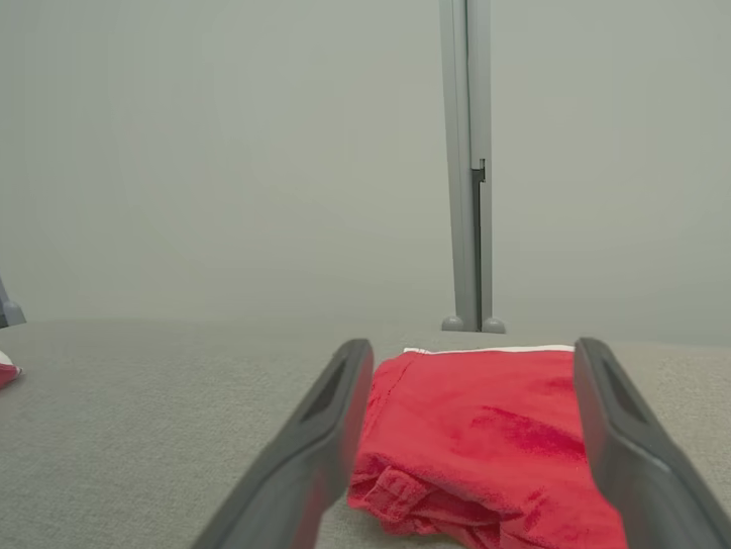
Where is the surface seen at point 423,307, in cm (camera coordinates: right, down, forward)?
(10.2, 5.8, 87.2)

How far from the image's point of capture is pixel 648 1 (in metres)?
0.602

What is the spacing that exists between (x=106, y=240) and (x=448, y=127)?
2.277 ft

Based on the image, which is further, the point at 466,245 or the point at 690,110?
the point at 466,245

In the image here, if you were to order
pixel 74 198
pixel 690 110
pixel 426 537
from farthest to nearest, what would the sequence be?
1. pixel 74 198
2. pixel 690 110
3. pixel 426 537

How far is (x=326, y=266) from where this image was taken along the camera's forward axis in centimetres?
91.0

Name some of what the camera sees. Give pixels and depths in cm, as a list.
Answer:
- folded garment [473,439]: 24.8 cm

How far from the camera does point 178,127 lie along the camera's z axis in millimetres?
921

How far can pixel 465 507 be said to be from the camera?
22.3cm

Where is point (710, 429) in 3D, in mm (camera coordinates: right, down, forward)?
(228, 103, 290)

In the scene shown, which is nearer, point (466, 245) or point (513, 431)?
point (513, 431)

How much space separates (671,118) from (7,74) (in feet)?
3.613

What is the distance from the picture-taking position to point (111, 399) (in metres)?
0.429

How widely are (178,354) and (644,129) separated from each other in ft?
2.100

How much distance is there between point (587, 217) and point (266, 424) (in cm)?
56.8

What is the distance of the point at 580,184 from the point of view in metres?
0.705

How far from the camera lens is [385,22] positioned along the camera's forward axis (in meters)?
0.745

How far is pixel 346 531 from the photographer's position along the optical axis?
0.257m
